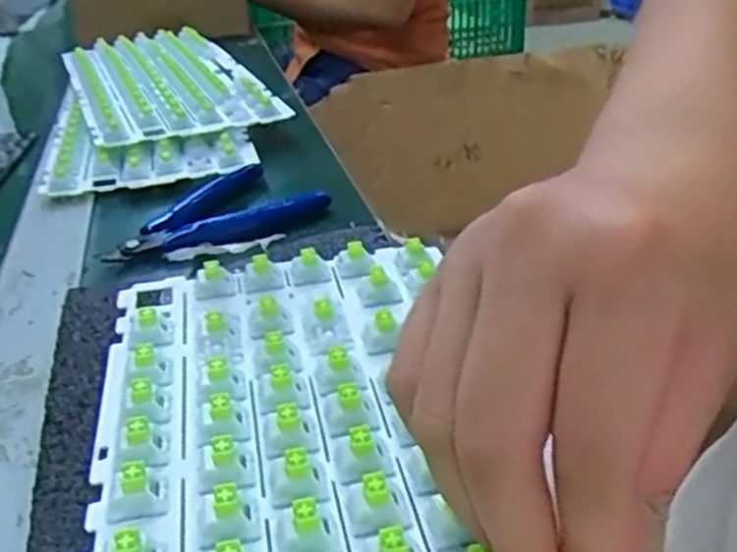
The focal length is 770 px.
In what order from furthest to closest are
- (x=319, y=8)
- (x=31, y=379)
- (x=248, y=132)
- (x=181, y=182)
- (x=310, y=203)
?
(x=319, y=8)
(x=248, y=132)
(x=181, y=182)
(x=310, y=203)
(x=31, y=379)

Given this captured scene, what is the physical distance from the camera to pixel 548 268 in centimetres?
14.7

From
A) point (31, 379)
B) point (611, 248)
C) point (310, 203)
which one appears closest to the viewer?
point (611, 248)

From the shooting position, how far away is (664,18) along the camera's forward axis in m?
0.298

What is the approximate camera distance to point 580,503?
0.475 feet

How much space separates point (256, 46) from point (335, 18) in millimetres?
375

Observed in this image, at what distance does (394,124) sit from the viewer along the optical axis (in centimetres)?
117.0

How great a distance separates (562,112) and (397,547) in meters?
1.227

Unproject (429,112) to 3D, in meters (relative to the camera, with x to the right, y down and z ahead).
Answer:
(0.096, -0.257, 1.202)

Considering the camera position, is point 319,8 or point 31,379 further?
point 319,8

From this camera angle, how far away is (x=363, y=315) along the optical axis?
0.275 metres

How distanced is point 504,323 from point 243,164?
349mm

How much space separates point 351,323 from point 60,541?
0.113m

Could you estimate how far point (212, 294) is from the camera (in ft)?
0.961

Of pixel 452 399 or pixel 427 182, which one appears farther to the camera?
pixel 427 182

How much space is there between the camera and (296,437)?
0.712ft

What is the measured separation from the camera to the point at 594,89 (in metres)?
1.340

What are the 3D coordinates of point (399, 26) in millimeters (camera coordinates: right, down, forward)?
(48, -385, 1179)

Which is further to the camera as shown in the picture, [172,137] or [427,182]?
[427,182]

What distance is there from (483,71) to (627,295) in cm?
115.8

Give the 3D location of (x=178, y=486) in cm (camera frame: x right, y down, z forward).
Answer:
(-5.2, 5.7, 20.8)

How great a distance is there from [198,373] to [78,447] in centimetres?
4.2

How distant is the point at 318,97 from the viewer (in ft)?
3.633
